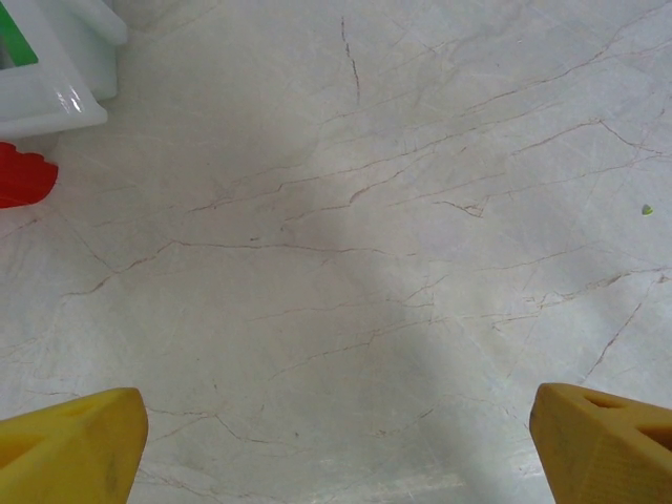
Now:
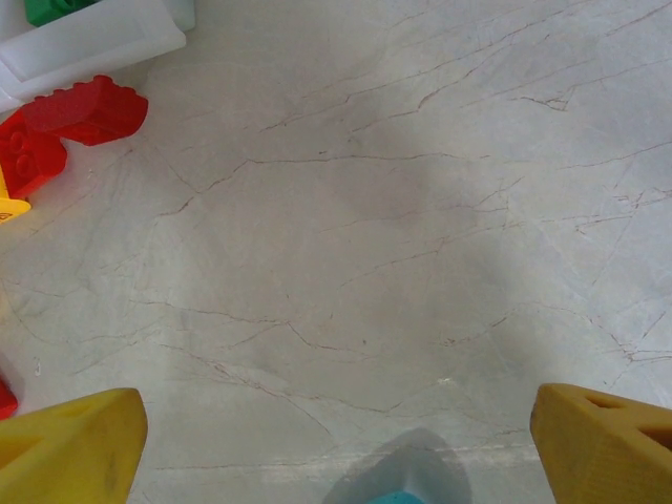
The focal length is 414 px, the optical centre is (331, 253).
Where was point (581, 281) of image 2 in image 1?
[497, 375]
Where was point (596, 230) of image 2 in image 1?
[509, 327]
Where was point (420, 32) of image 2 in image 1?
[351, 130]
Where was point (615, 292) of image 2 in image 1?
[526, 384]
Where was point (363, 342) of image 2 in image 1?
[296, 435]
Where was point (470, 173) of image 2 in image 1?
[399, 269]
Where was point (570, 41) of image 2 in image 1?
[483, 155]
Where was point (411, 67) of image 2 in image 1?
[342, 163]
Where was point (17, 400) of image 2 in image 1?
out of view
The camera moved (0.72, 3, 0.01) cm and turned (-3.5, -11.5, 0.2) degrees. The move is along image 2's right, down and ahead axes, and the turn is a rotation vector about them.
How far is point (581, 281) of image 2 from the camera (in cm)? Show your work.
Match in image 1: (497, 375)
Lens distortion: small
Without the rotation = (497, 375) rotated by (3.5, 11.5, -0.2) degrees = (600, 359)
Disparity in y = 359 - 281 = 78 px
Pixels from centre = 359 - 253 = 106 px
Depth = (focal length * move down - pixels from centre * move ahead) / disparity = (414 * 3 - 106 * 0.01) / 78 = (1242 - 1.06) / 78 = 1240.94 / 78 = 15.9 cm
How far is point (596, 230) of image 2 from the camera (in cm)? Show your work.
Match in image 1: (509, 327)
Lens distortion: small
Without the rotation = (509, 327) rotated by (3.5, 11.5, -0.2) degrees = (616, 307)
Disparity in y = 307 - 230 = 77 px
Pixels from centre = 307 - 253 = 54 px
Depth = (focal length * move down - pixels from centre * move ahead) / disparity = (414 * 3 - 54 * 0.01) / 77 = (1242 - 0.54) / 77 = 1241.46 / 77 = 16.1 cm
